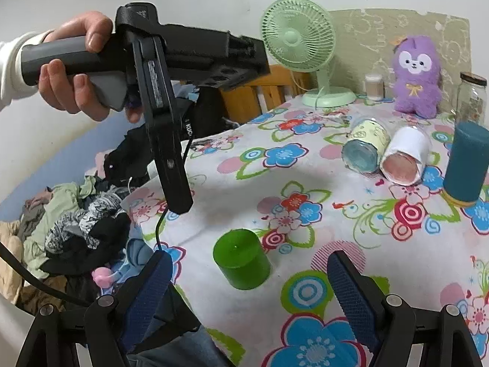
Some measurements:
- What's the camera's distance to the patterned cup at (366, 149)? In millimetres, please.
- 297 millimetres
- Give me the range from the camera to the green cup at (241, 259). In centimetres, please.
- 20.9 centimetres
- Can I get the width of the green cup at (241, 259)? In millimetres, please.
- 47 millimetres
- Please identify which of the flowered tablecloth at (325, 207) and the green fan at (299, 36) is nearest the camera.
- the flowered tablecloth
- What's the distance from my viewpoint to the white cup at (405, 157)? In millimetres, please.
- 257 millimetres
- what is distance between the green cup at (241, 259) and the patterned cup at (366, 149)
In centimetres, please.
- 23.4 centimetres
